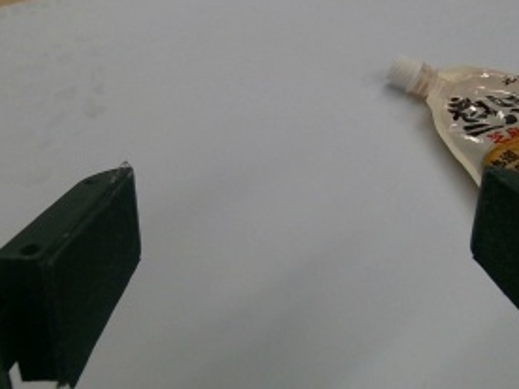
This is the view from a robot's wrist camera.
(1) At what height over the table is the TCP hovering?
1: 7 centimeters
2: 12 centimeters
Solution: 1: 7 centimeters
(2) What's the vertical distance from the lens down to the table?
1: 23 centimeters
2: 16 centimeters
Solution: 2: 16 centimeters
